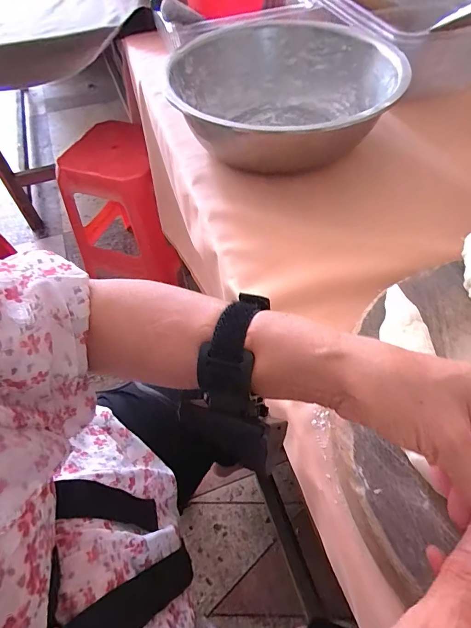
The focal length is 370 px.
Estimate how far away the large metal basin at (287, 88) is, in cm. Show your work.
Edge pixels: (164, 90), (407, 90)
Real size ≈ 38.6 cm
Apparent size = 407 - 164 = 243 px
Depth = focal length · real size / apparent size = 370 · 38.6 / 243 = 58.8 cm
